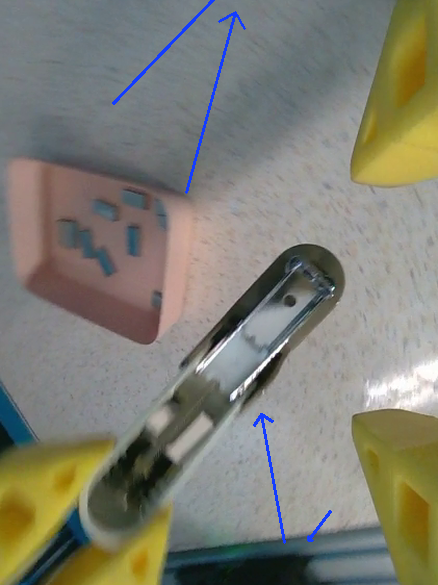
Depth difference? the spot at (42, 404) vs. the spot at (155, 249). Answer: 17.8 cm.
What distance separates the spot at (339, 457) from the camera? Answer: 33.1 cm.
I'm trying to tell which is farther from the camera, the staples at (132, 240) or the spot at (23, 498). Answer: The staples at (132, 240).
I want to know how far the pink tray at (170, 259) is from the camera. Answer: 30.9 cm.
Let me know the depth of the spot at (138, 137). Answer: 33.8 cm.
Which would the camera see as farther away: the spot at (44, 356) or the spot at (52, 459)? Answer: The spot at (44, 356).
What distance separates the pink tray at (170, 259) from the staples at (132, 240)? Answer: 7.2 cm.
